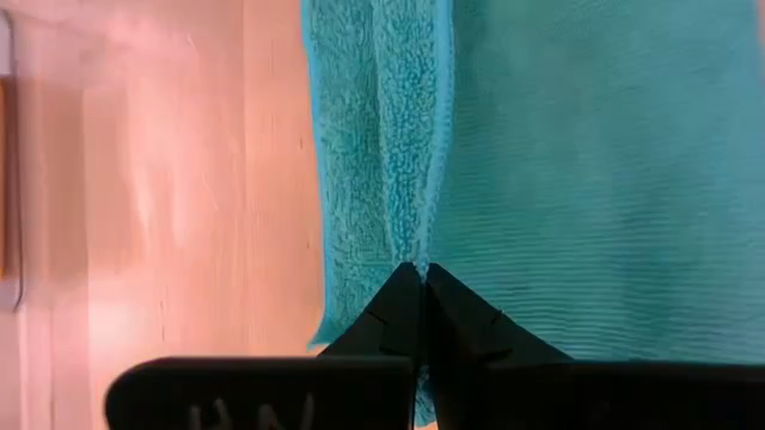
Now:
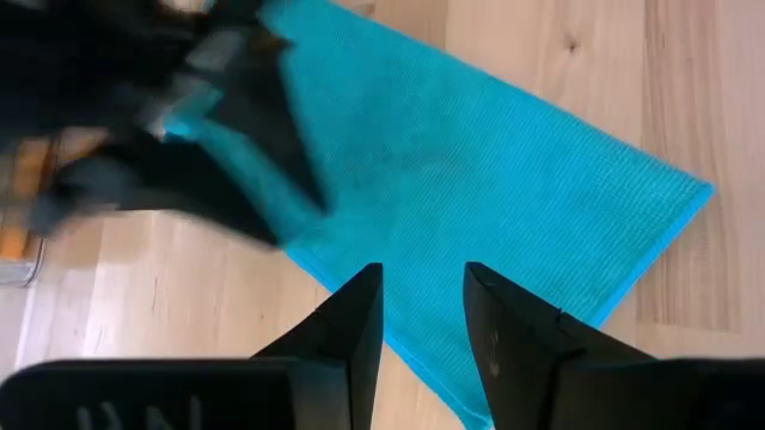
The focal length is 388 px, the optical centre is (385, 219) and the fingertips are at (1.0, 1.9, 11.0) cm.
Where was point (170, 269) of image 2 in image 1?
[174, 280]
